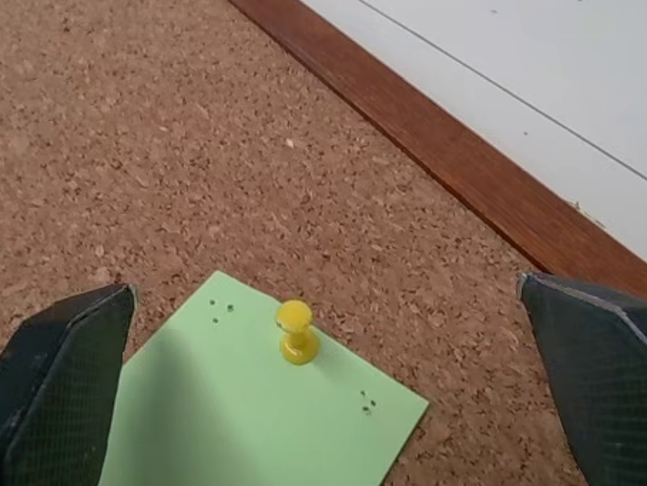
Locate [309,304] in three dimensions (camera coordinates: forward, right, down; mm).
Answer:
(115, -3, 12)

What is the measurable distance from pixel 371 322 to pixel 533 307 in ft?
0.101

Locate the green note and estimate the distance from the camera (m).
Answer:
(241, 468), 0.095 m

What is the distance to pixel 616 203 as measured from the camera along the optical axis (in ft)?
0.489

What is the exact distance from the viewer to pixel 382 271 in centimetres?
12.0

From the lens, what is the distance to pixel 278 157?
14.0cm

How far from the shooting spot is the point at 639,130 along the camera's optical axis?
16.6cm

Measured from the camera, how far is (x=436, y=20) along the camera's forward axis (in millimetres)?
198

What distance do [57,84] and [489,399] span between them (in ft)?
0.456

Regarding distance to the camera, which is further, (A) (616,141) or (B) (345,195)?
(A) (616,141)

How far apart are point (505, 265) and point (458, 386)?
30 millimetres

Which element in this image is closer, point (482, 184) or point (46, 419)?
point (46, 419)

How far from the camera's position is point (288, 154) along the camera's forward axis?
5.53 inches

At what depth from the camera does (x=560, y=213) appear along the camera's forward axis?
130 millimetres

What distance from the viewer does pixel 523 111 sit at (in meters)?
0.170

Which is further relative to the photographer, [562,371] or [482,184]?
[482,184]

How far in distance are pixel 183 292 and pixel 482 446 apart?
6.4 cm

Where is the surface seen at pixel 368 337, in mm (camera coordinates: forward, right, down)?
(111, 9, 18)
